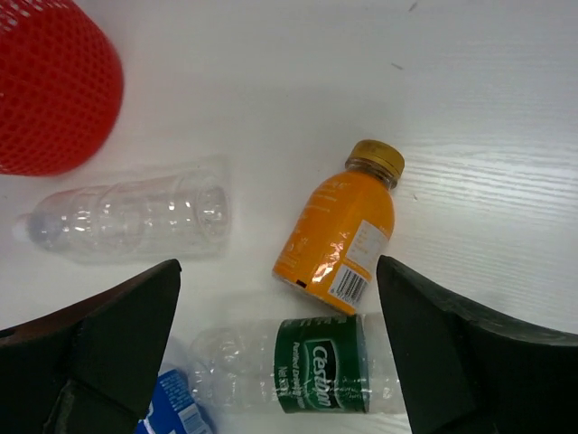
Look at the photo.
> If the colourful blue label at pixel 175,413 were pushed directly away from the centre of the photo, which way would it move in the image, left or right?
left
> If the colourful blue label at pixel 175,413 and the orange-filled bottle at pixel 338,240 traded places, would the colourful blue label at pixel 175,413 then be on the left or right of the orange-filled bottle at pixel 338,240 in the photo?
right
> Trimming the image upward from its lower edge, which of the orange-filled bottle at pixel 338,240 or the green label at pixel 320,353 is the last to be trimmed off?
the orange-filled bottle
